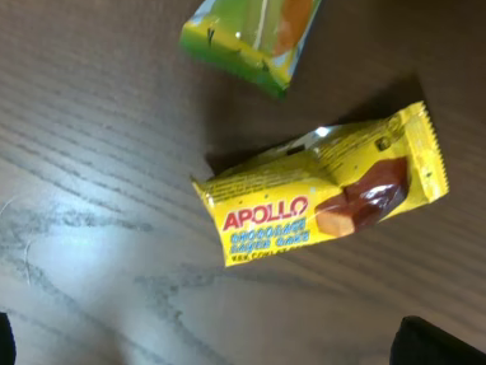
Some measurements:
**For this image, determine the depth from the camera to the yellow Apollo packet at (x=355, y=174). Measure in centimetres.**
roughly 18.2 cm

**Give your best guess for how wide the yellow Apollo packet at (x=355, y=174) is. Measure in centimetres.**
roughly 5.0 cm

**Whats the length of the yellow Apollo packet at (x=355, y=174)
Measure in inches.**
roughly 4.2 in

